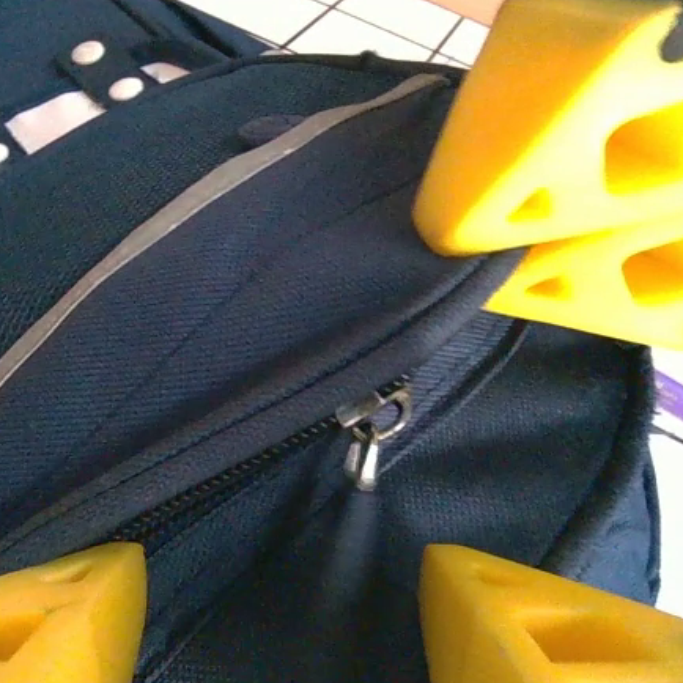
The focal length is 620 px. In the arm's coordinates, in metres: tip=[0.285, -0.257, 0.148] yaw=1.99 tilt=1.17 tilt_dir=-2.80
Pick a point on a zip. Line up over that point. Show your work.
Zip: pixel (354, 416)
Spot straight below the gripper: (268, 594)
Error right in the picture ≈ 0.009 m
Error up in the picture ≈ 0.021 m
Picture right, in the arm's axes = (cos(yaw), sin(yaw)) = (cos(1.99), sin(1.99)) = (-0.407, 0.913)
Picture up, in the arm's axes = (-sin(yaw), cos(yaw)) = (-0.913, -0.407)
Move = error right × picture right + error up × picture up = 0.009 × (-0.407, 0.913) + 0.021 × (-0.913, -0.407) = (-0.023, 0.000) m
Target = tip + move = (0.285, -0.257) + (-0.023, 0.000) = (0.262, -0.257) m
Length of the move = √((-0.023)² + 0.000²) = 0.023 m
Lined up before moving (within 0.02 m)? 0.023 ≥ 0.02, so no
